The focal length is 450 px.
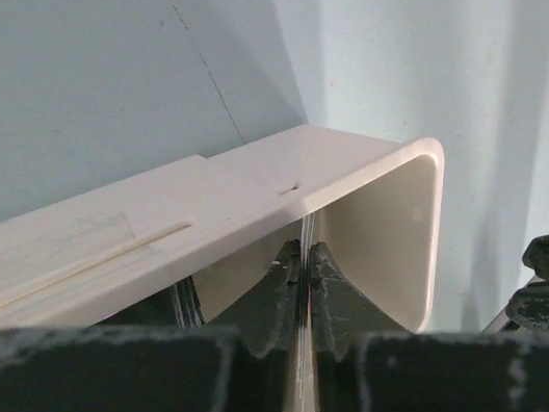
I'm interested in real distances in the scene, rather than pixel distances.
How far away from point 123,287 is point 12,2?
82 mm

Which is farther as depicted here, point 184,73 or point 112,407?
point 184,73

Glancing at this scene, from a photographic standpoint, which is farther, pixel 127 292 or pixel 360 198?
pixel 360 198

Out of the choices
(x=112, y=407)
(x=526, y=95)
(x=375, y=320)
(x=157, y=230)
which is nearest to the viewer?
(x=112, y=407)

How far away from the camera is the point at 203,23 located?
0.498ft

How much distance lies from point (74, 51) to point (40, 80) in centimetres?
1.3

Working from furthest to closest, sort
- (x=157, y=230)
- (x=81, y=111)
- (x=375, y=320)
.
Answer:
(x=81, y=111), (x=157, y=230), (x=375, y=320)

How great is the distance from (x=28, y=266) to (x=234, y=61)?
0.096m

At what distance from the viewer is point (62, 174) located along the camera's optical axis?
5.64 inches

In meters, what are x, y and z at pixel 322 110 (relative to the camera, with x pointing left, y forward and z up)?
(-0.022, 0.198, 0.043)

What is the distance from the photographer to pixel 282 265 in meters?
0.118

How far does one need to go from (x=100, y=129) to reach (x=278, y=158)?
57 millimetres

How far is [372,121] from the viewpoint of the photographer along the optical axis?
0.220 metres

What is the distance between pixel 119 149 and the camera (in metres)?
0.151

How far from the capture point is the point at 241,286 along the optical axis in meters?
0.193

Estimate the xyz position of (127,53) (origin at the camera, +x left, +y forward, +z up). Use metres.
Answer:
(0.045, 0.141, 0.047)

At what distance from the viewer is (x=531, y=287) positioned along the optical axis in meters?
0.128

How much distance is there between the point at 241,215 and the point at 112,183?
59 millimetres

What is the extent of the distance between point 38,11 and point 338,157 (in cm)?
9.5

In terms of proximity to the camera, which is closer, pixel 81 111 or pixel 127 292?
pixel 127 292

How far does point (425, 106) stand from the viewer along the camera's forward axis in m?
0.241

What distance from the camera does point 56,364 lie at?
3.4 centimetres

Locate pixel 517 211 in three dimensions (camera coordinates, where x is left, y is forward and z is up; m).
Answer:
(-0.212, 0.374, -0.005)
